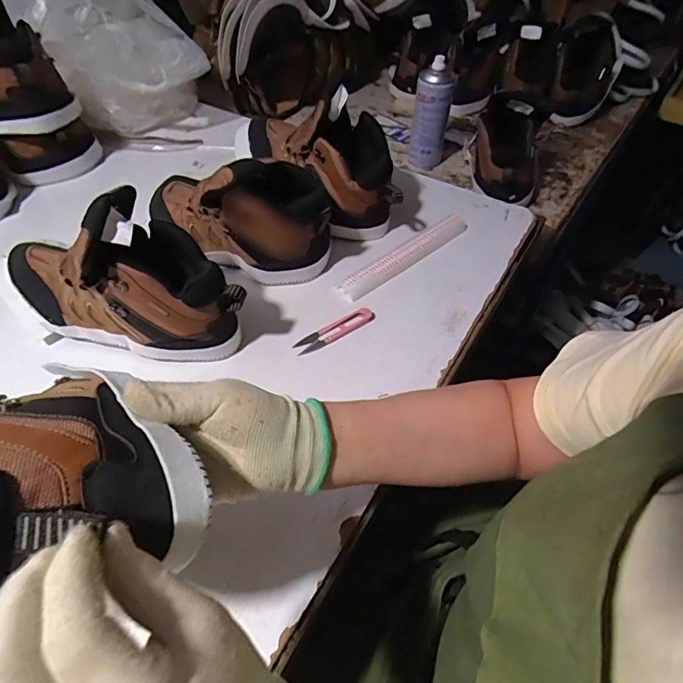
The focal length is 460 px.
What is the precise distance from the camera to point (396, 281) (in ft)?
1.913

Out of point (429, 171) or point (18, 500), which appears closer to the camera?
point (18, 500)

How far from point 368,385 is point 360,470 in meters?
0.194

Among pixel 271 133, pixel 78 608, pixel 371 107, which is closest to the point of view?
pixel 78 608

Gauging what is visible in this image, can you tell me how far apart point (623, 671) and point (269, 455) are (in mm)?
196

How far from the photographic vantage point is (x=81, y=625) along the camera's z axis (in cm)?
14.7

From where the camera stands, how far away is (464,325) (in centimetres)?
55.4

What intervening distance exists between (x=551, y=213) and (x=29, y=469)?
824 millimetres

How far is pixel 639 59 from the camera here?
3.621 ft

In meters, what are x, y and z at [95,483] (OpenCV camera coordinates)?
(-0.114, 0.065, 0.210)

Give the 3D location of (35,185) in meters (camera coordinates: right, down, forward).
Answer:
(-0.491, -0.251, 0.732)

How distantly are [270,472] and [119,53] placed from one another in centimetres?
78.1

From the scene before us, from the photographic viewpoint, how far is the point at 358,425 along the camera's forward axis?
322 mm

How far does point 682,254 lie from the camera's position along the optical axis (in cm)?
175.8

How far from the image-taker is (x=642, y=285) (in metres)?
1.405

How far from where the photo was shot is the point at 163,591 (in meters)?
0.181

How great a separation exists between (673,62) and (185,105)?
55.59 inches

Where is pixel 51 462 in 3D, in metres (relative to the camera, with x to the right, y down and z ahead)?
(-0.131, 0.055, 0.206)

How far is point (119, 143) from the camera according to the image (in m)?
0.799

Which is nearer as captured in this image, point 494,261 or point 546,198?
point 494,261

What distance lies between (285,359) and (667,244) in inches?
73.35

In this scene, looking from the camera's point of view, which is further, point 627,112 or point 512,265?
point 627,112

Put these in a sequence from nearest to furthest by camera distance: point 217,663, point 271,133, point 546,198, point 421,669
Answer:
point 217,663, point 421,669, point 271,133, point 546,198
